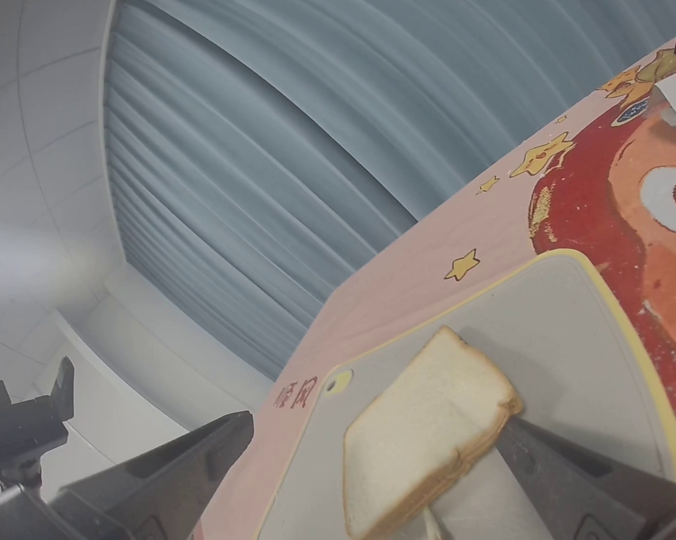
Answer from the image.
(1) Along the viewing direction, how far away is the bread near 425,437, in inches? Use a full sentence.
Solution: The camera sees the bread near 425,437 at a depth of 4.0 inches.
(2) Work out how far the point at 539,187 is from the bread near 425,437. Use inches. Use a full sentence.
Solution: The point at 539,187 and the bread near 425,437 sit about 8.6 inches from each other.
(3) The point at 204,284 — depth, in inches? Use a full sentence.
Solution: The camera sees the point at 204,284 at a depth of 86.3 inches.
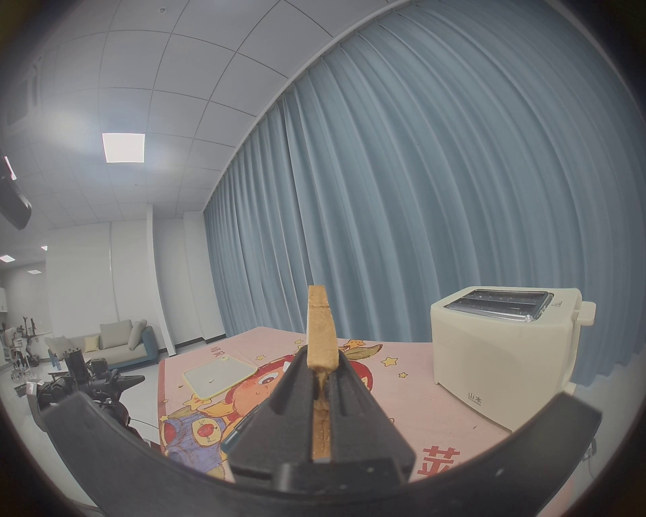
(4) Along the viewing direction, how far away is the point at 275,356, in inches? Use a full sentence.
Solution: The camera sees the point at 275,356 at a depth of 21.2 inches.
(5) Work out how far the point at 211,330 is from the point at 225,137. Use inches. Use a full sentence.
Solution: The point at 211,330 and the point at 225,137 sit about 141.3 inches from each other.
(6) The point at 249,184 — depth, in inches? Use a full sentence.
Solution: The camera sees the point at 249,184 at a depth of 75.6 inches.
